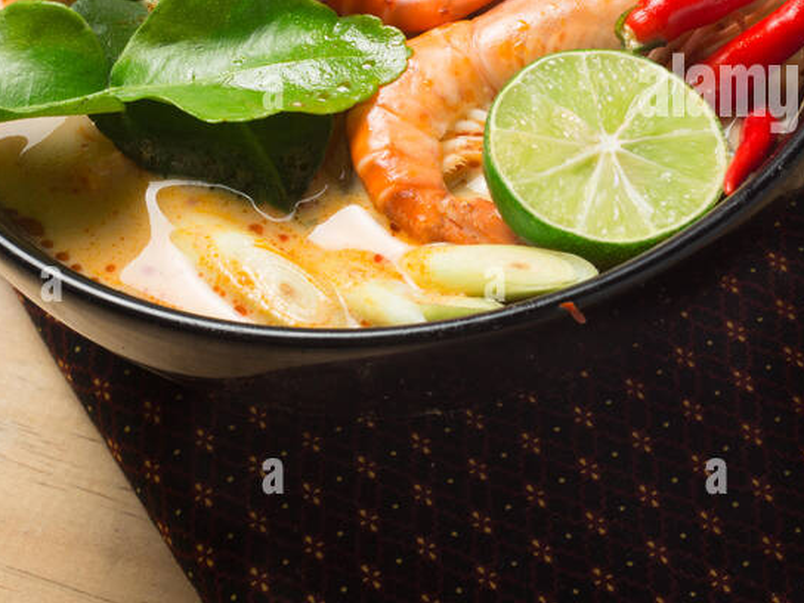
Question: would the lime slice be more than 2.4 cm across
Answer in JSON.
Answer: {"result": true}

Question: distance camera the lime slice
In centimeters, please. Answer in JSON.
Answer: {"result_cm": 44.5}

